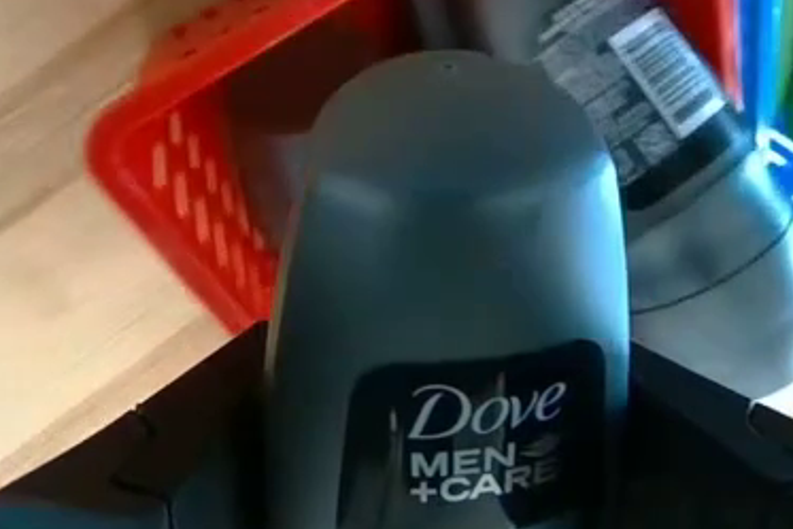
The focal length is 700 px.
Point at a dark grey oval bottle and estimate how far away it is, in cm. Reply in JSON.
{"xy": [449, 330], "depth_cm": 7.0}
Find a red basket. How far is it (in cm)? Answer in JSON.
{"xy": [162, 168], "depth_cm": 12.0}
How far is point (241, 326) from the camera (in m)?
0.124
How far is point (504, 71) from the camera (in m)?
0.083
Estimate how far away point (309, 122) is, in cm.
12.5
